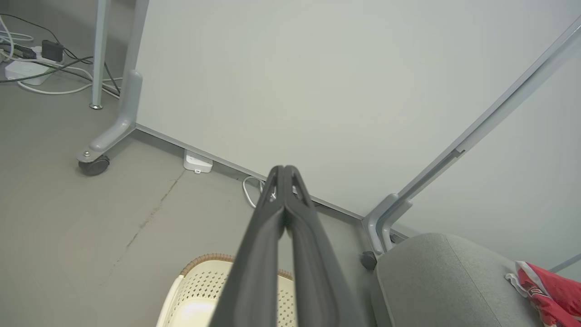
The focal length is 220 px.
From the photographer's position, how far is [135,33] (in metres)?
0.551

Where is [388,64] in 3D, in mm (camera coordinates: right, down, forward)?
(264, -248, 592)

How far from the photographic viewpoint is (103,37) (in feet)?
2.156

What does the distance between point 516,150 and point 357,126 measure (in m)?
0.569

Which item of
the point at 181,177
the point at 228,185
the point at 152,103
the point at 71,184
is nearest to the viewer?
the point at 71,184

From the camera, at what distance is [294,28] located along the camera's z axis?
547 millimetres

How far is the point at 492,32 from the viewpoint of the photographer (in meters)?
0.544

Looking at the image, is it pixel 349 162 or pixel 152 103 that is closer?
pixel 152 103

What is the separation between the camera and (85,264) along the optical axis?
0.432 m

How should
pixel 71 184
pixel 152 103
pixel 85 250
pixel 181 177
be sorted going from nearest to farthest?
pixel 85 250 → pixel 71 184 → pixel 152 103 → pixel 181 177

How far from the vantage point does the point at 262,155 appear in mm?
755

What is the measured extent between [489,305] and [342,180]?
1.618 ft

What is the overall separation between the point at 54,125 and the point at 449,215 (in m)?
1.441

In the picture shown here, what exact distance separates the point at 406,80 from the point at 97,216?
86.8 centimetres

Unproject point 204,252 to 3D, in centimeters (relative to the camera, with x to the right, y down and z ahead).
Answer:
(-22.5, 25.2, 57.2)

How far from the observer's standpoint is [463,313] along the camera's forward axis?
1.391ft

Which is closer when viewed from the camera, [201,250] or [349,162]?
[201,250]

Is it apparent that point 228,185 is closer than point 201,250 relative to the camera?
No

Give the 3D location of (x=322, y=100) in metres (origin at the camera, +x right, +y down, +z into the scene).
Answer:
(0.095, -0.165, 0.647)

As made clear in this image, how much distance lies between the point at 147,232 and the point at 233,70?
47.4 centimetres

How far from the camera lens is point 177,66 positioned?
0.596 metres

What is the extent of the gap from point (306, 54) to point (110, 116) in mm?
716

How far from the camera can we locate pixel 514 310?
405 millimetres
